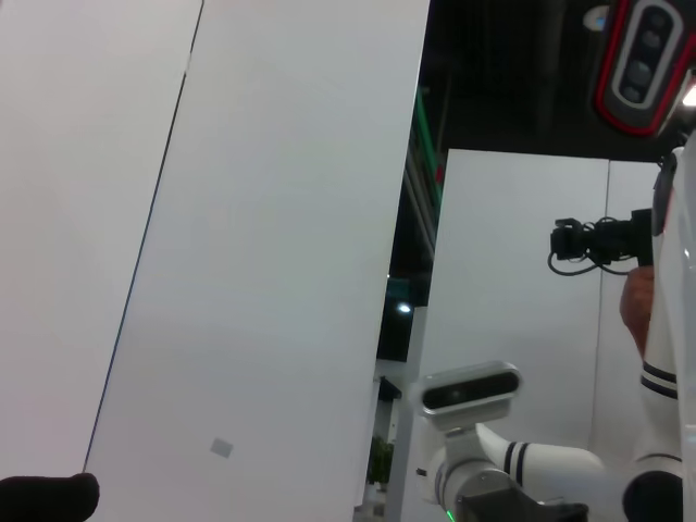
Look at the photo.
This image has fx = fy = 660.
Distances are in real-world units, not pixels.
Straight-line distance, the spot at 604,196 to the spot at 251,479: 1.06 meters.
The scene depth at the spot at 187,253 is 1.02 meters.
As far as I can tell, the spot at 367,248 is 1.00 meters from the camera.
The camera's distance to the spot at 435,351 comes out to 1.50 meters.
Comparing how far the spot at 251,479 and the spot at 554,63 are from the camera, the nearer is the spot at 251,479.
